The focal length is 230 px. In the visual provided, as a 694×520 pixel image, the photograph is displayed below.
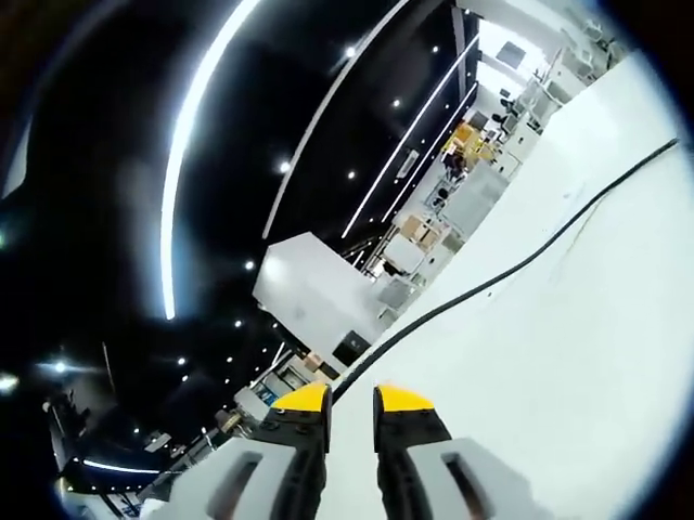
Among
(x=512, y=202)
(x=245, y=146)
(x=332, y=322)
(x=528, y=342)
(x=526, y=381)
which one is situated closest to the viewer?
(x=526, y=381)

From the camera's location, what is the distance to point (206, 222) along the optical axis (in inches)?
88.67

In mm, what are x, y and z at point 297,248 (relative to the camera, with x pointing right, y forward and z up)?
(-784, 3325, 395)

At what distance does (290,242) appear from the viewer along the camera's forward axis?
3.365 m

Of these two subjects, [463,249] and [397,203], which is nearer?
[463,249]

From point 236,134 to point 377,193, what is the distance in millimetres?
3228

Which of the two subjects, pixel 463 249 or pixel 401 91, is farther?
pixel 401 91

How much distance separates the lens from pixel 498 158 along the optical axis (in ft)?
5.542

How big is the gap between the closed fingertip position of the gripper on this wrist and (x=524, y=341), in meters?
0.190

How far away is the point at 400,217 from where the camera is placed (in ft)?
14.853

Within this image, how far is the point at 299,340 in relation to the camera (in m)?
3.428

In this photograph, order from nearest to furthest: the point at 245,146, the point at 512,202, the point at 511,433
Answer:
the point at 511,433
the point at 512,202
the point at 245,146

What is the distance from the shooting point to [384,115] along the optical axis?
3.465 meters

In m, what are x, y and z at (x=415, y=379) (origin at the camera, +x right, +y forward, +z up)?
(0.124, 0.391, -0.199)

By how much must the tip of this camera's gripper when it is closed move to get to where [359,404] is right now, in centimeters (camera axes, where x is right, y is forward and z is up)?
(1.4, 43.9, -30.6)

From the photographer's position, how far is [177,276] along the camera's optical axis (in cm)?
227.2

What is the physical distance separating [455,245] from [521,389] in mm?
2265

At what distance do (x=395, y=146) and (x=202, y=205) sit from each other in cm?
384.6

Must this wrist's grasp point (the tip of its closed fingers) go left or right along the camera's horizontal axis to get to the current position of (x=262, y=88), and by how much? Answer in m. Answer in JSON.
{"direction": "left", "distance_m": 0.877}

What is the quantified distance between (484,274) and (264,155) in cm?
269.5

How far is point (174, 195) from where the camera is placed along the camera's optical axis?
51.07 inches

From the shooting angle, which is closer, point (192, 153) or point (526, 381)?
point (526, 381)

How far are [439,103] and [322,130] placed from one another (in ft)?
11.273

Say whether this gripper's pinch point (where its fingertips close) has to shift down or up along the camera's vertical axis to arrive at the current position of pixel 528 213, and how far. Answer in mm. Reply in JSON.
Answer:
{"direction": "up", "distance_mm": 189}

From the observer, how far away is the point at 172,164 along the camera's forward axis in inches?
43.98

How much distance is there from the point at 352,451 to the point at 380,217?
15.474 ft

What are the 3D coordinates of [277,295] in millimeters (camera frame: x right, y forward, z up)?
(-1088, 3269, -297)
